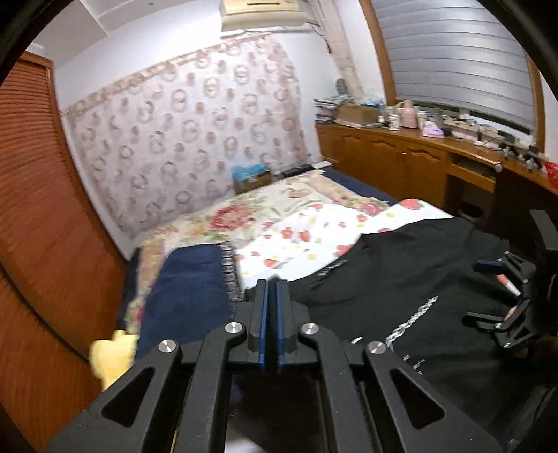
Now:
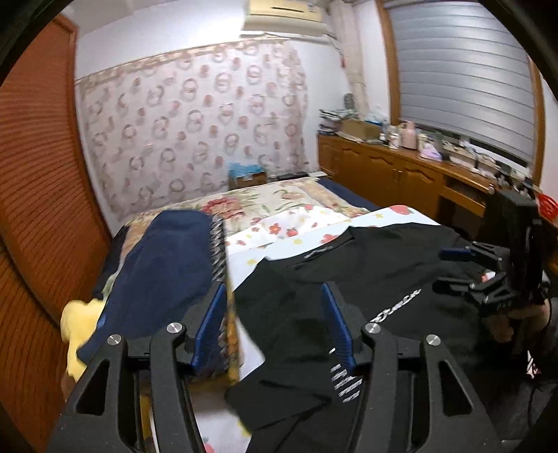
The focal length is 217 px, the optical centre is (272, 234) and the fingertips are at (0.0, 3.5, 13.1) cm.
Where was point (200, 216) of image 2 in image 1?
[211, 251]
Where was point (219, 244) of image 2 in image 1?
[234, 275]
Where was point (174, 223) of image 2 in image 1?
[187, 262]
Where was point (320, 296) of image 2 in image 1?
[339, 316]
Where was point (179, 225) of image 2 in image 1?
[192, 265]
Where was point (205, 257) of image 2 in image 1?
[222, 290]
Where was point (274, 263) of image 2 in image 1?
[291, 284]
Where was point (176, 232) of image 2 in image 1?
[191, 274]
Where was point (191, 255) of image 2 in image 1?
[208, 296]
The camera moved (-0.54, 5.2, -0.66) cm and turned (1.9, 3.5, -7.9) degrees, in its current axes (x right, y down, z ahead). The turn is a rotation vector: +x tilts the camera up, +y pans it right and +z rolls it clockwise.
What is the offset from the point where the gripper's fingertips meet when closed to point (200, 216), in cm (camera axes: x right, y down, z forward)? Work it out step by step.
In image 1: (211, 251)
Lens distortion: small
With the camera's turn undone = (211, 251) rotated by (-1.9, -3.5, 7.9) degrees = (194, 249)
Disparity in y = 249 - 216 = 33 px
Pixels from centre = 249 - 234 = 15 px
Depth = (focal length * move down - pixels from centre * move ahead) / disparity = (217 * 5.2 - 15 * (-0.66)) / 33 = (1128.4 - (-9.9)) / 33 = 1138.3 / 33 = 34.5 cm
Right of the camera: about -11.9 cm
Down from the camera: about -3.0 cm
From the fingertips = (right, down, depth) - fingertips = (-11.9, -3.0, 34.5) - (0.0, 3.5, 13.1) = (-11.9, -6.5, 21.4) cm
Would closing now pinch that exact spot? no
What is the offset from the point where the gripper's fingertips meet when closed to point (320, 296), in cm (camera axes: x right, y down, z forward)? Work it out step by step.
In image 1: (339, 316)
Lens distortion: too large to triangulate
Estimated depth: about 29.8 cm
Right of the camera: about 6.9 cm
Down from the camera: about 8.9 cm
From the fingertips = (right, down, depth) - fingertips = (6.9, 8.9, 29.8) - (0.0, 3.5, 13.1) = (6.9, 5.4, 16.7) cm
Would closing now pinch that exact spot? no
